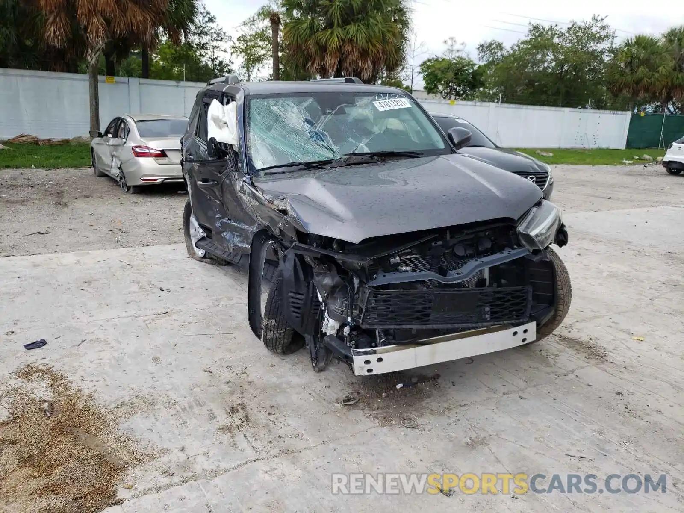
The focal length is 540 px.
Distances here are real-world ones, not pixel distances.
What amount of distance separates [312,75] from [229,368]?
14822 millimetres

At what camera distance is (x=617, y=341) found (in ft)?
14.1

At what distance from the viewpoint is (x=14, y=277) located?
213 inches

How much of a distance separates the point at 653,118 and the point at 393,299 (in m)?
33.2

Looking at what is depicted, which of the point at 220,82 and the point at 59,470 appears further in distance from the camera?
the point at 220,82

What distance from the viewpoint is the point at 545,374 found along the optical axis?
375 cm

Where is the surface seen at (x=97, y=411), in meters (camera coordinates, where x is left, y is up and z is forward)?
(1.47, -0.93, 3.25)

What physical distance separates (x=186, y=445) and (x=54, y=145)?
16.8m

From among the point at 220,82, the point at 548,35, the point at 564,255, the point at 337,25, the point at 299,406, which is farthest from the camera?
the point at 548,35

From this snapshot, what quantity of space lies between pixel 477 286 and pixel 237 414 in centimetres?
165

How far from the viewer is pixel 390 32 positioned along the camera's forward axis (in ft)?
54.2

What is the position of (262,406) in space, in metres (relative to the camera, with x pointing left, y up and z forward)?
(0.49, -0.93, 3.34)

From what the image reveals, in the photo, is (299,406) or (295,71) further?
(295,71)

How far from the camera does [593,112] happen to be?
28.5m

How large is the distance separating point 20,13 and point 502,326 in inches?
800

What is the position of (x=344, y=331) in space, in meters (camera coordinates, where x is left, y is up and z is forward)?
(-0.01, -0.43, 3.06)

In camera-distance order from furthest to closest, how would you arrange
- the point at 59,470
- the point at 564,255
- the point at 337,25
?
the point at 337,25 > the point at 564,255 > the point at 59,470

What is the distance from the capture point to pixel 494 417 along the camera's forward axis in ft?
10.6

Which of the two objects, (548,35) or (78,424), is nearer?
(78,424)

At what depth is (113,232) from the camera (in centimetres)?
743

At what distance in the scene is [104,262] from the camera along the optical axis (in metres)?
6.04

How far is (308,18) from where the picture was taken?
1686 centimetres

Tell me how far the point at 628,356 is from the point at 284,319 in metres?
2.59
